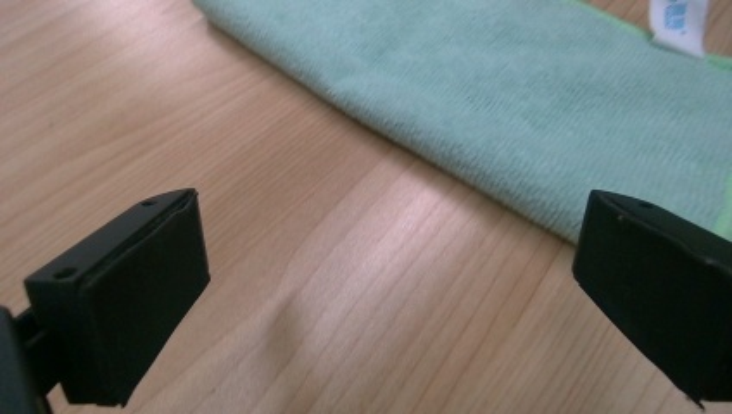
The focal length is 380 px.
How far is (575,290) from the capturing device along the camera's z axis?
0.420 ft

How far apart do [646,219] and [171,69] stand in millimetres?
204

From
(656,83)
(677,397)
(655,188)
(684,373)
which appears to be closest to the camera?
(684,373)

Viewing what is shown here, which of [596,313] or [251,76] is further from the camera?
[251,76]

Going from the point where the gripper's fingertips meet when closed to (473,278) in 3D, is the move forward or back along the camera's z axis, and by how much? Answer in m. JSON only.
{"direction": "forward", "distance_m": 0.020}

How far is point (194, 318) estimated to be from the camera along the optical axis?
130 mm

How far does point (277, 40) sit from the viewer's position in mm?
178

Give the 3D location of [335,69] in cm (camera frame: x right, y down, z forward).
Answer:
(-1.4, -6.2, 16.8)

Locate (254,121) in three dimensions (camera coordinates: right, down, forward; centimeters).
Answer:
(-5.0, -3.9, 16.9)

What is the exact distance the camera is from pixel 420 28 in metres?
0.178

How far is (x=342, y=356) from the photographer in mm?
122

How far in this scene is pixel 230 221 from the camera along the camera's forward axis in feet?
0.482

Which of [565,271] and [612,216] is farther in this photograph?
[565,271]

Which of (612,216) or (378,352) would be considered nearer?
(612,216)

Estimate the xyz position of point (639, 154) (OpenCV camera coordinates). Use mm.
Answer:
(105, -20, 142)

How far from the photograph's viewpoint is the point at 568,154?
14.2 cm

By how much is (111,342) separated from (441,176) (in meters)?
0.121

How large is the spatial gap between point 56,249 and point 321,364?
115 mm

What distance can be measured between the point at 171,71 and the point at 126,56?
3.0 cm

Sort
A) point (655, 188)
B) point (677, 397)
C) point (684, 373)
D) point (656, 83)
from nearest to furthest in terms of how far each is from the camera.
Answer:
point (684, 373) < point (677, 397) < point (655, 188) < point (656, 83)

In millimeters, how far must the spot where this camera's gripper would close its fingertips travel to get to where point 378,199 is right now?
37

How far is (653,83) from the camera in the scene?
0.517 ft

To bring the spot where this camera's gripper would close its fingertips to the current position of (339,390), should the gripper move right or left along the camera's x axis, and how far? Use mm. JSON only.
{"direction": "left", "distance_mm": 18}

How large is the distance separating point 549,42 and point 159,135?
18.3 cm

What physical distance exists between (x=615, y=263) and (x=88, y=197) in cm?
18.4

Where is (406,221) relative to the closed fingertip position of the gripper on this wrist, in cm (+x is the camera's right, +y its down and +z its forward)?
(0.6, 0.4, 3.2)

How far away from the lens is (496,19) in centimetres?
17.9
